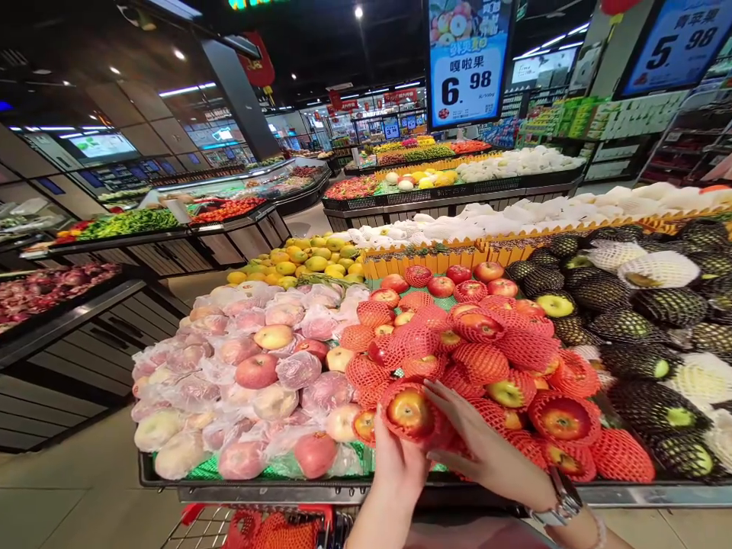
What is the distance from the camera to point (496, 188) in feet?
8.123

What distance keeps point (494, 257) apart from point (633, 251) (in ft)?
0.993

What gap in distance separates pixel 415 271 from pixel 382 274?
128mm

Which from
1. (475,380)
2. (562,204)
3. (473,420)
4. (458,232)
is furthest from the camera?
(562,204)

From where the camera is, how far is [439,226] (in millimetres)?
978

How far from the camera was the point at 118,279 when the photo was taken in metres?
1.874

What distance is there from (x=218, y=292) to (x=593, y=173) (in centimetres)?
644.5

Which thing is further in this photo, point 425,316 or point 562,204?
point 562,204

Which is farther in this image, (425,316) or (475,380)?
(425,316)

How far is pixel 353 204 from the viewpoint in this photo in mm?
2477

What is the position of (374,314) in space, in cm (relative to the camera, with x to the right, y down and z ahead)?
(2.1, 12.5, 56.6)

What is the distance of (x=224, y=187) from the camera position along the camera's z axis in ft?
19.380

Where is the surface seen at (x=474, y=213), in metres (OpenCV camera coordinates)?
(0.534, -0.398, 1.155)

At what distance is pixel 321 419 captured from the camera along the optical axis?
1.568ft

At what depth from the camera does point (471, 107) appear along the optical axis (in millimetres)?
502

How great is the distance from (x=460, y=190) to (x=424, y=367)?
2.565 meters

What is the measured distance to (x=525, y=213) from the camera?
3.274 ft

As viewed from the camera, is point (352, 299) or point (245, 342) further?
point (352, 299)

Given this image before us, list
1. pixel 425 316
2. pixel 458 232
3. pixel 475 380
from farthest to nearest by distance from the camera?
1. pixel 458 232
2. pixel 425 316
3. pixel 475 380

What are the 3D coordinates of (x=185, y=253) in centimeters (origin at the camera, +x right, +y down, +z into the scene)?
(-257.8, -40.3, 363.1)

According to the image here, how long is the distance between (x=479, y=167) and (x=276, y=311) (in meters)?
2.767

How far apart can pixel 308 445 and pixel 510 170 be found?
2.986 meters

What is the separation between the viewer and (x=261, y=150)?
546 millimetres
